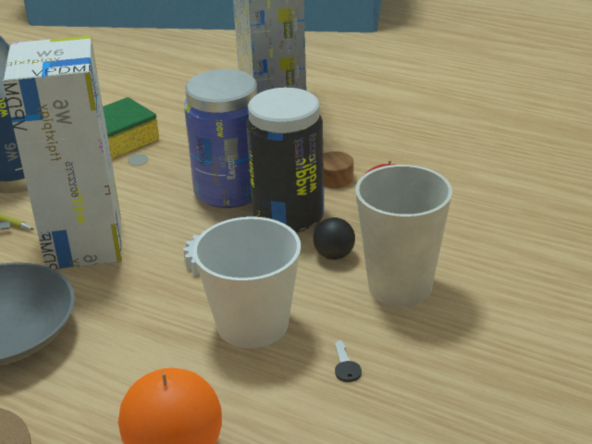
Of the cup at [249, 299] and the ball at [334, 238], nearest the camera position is the cup.
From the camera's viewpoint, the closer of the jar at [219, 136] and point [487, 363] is point [487, 363].
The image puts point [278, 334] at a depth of 80.1 cm.
